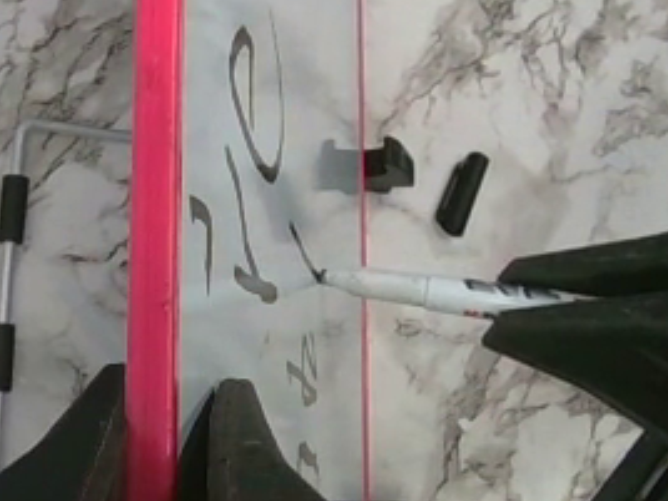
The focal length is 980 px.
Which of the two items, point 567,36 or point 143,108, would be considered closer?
point 143,108

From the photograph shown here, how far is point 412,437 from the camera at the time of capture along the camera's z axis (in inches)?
17.17

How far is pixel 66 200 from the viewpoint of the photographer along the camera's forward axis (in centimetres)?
38.2

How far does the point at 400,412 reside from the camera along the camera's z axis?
436mm

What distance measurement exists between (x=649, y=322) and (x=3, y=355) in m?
0.23

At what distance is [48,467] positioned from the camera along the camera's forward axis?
3.92 inches

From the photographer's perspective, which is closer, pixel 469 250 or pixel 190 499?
pixel 190 499

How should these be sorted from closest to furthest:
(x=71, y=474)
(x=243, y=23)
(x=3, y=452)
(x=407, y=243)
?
1. (x=71, y=474)
2. (x=243, y=23)
3. (x=3, y=452)
4. (x=407, y=243)

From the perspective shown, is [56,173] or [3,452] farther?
[56,173]

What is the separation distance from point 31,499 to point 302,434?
0.14 m

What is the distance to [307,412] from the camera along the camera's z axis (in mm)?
240

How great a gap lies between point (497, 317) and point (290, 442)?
0.07m

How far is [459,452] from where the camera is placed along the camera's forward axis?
446mm

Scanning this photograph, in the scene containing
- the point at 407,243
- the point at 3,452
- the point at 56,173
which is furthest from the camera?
the point at 407,243

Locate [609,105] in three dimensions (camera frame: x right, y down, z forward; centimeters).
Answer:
(14.0, -7.4, 52.8)

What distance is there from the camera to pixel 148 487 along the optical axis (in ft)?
0.37

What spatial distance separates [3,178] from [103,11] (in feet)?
0.28

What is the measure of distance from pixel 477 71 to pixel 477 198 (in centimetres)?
6.5

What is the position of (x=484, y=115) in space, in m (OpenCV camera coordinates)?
(0.071, -0.065, 0.489)

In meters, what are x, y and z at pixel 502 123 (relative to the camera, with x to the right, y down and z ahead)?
(0.080, -0.062, 0.493)

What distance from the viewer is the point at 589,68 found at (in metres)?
0.53

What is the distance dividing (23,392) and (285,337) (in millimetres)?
189

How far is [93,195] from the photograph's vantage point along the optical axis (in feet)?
1.27
